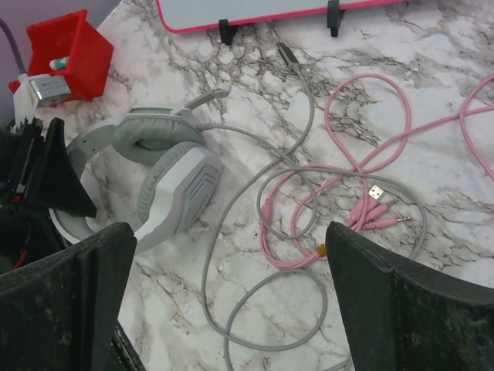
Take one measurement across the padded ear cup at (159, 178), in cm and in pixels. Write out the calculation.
True size ≈ 9.5 cm
Edges: (136, 211), (187, 142)
Size in pixels = √((187 - 136)² + (211 - 142)²) = 86 px
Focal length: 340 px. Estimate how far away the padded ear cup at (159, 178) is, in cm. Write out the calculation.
Distance = focal length · true size / size in pixels = 340 · 9.5 / 86 = 37.6 cm
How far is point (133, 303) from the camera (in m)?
0.434
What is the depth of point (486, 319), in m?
0.051
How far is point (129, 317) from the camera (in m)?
0.431
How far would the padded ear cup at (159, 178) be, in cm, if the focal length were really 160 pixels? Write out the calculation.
Distance = focal length · true size / size in pixels = 160 · 9.5 / 86 = 17.7 cm
